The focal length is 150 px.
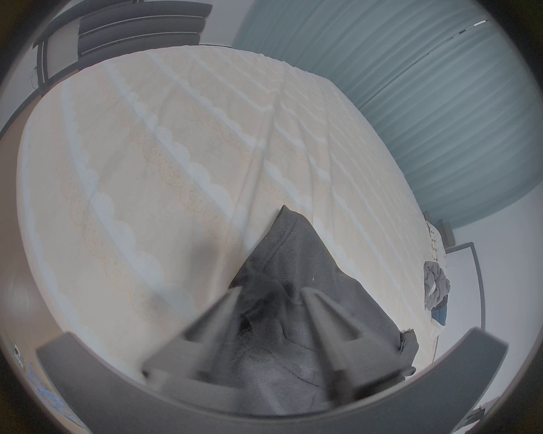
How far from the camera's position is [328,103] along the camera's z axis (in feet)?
1.344

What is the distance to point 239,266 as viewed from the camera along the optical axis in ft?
0.358

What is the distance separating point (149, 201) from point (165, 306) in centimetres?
7.5

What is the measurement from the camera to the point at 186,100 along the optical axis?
0.134 meters

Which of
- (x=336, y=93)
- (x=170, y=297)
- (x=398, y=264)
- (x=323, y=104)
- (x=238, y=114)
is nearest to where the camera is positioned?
(x=170, y=297)

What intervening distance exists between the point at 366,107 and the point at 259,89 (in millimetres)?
1389

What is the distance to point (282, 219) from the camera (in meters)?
0.135

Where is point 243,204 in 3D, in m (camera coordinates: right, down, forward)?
(-0.024, -0.011, 0.126)

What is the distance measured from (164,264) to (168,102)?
0.175 meters

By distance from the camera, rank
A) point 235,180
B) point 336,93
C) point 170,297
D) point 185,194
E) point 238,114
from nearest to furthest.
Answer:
point 170,297 < point 185,194 < point 235,180 < point 238,114 < point 336,93

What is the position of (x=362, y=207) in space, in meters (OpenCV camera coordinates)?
(0.171, -0.019, 0.247)

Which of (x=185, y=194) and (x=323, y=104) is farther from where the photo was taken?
(x=323, y=104)

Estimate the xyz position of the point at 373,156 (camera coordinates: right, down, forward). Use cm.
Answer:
(36.0, -21.3, 43.0)

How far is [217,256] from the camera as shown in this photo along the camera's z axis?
0.340 feet

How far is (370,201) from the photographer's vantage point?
277 mm

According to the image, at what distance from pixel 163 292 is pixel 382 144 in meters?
1.152

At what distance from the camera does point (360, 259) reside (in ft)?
0.640

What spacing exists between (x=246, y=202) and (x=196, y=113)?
0.124 m

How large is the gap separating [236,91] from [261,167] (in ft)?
0.537

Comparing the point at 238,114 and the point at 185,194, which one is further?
the point at 238,114

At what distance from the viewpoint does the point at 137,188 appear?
0.283 ft

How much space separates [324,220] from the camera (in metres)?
0.177
